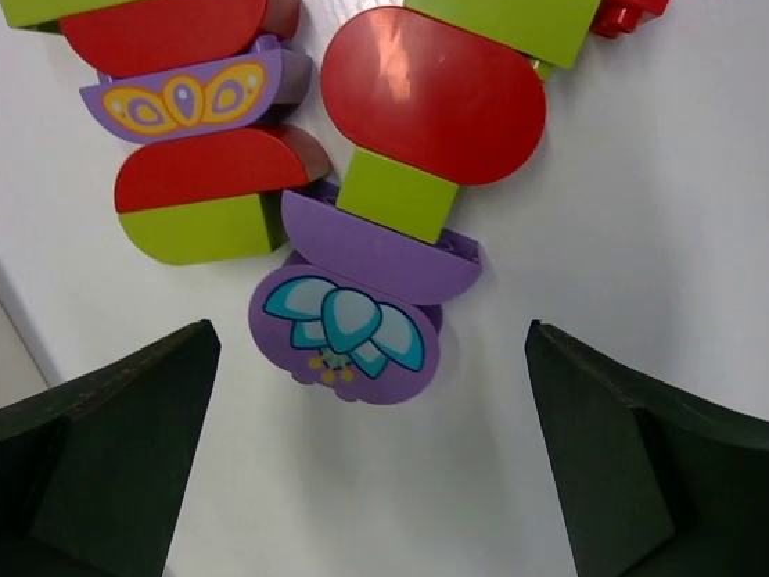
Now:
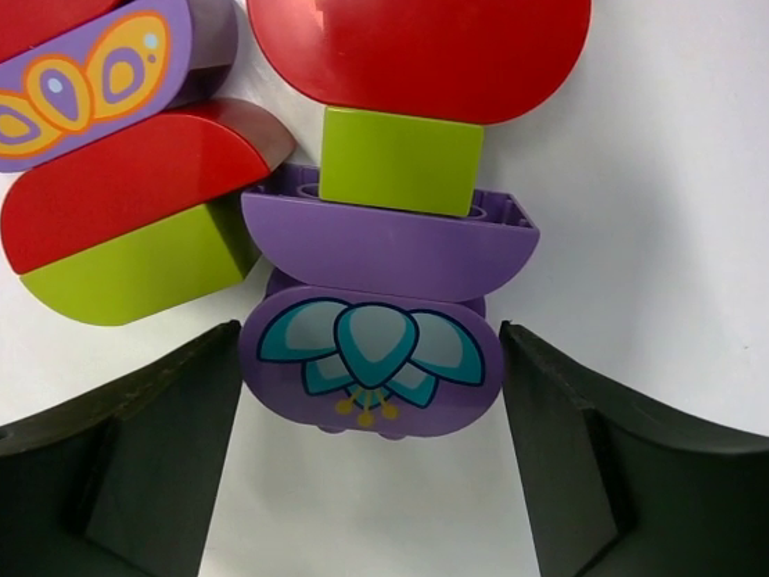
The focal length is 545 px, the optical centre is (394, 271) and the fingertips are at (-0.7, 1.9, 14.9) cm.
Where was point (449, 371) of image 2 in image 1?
[398, 355]
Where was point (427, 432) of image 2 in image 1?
[373, 399]
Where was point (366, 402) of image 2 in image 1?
[332, 364]
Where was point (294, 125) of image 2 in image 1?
[333, 154]
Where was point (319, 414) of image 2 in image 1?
[295, 364]
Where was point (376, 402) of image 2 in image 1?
[339, 366]
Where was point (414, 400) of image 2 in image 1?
[368, 371]
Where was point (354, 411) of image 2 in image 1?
[321, 368]
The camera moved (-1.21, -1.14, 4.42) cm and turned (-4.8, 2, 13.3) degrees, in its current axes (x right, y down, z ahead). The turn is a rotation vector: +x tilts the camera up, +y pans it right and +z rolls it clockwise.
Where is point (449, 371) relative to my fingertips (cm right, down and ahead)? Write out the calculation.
Same point in image 1: (398, 355)
Lens distortion: small
Without the rotation = (398, 355) rotated by (4.8, -2, -13.3) degrees = (393, 308)
Shift in y = 308 − 371 = -63 px
Pixels from centre = 308 − 271 = 37 px
Depth = (focal length × move down − pixels from centre × move ahead) ÷ shift = (545 × (-1.14) − 37 × 4.42) ÷ (-63) = (-621.3 − 163.54) ÷ (-63) = -784.84 ÷ (-63) = 12.5 cm
Right of the camera = (x − centre x) × depth ÷ focal length = (449 − 394) × 12.5 ÷ 545 = 1.3 cm
Down from the camera = (y − centre y) × depth ÷ focal length = (371 − 271) × 12.5 ÷ 545 = 2.3 cm
Offset = (right, down, depth) − fingertips = (1.3, 2.3, 12.5) − (-0.7, 1.9, 14.9) = (2.0, 0.4, -2.4) cm
Would closing now pinch that exact spot? maybe
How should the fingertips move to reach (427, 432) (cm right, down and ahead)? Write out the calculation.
Same point in image 1: (373, 399)
Lens distortion: small
Without the rotation = (373, 399) rotated by (4.8, -2, -13.3) degrees = (379, 356)
Shift in y = 356 − 432 = -76 px
Pixels from centre = 356 − 271 = 85 px
Depth = (focal length × move down − pixels from centre × move ahead) ÷ shift = (545 × (-1.14) − 85 × 4.42) ÷ (-76) = (-621.3 − 375.7) ÷ (-76) = -997 ÷ (-76) = 13.1 cm
Right of the camera = (x − centre x) × depth ÷ focal length = (427 − 394) × 13.1 ÷ 545 = 0.8 cm
Down from the camera = (y − centre y) × depth ÷ focal length = (432 − 271) × 13.1 ÷ 545 = 3.9 cm
Offset = (right, down, depth) − fingertips = (0.8, 3.9, 13.1) − (-0.7, 1.9, 14.9) = (1.5, 2.0, -1.8) cm
Would closing now pinch that exact spot? maybe
